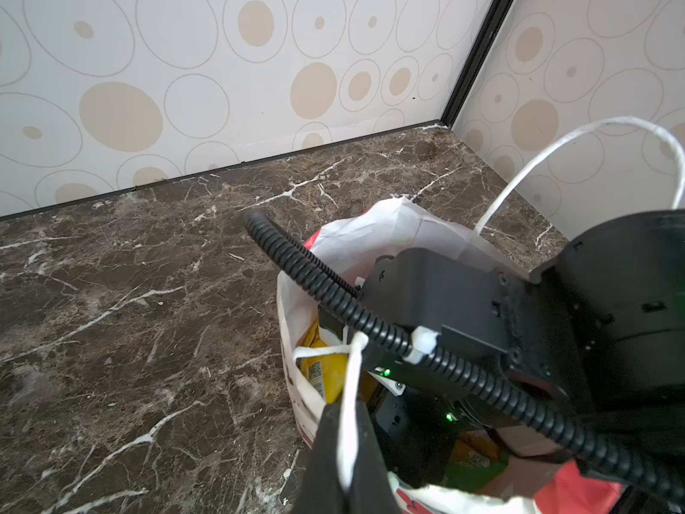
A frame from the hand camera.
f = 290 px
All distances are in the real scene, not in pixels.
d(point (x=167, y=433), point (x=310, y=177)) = 17.6 inches
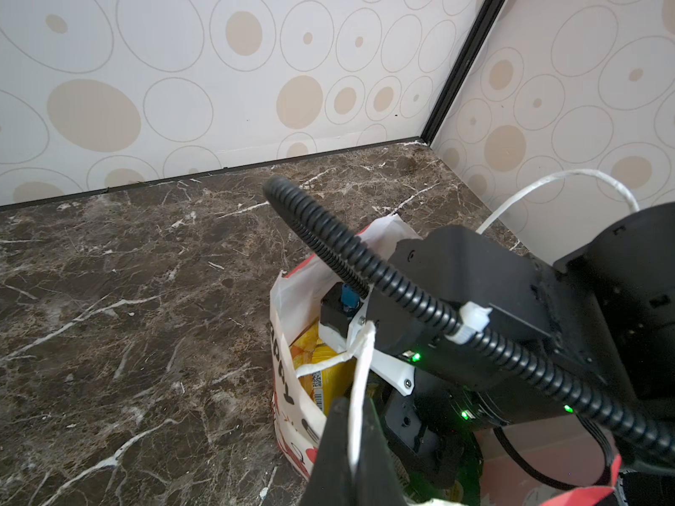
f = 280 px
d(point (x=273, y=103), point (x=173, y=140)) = 7.5 inches
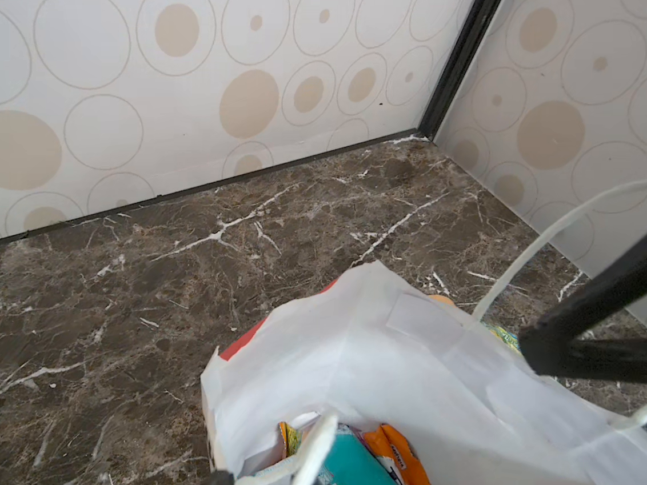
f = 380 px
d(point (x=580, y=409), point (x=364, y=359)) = 5.3 inches
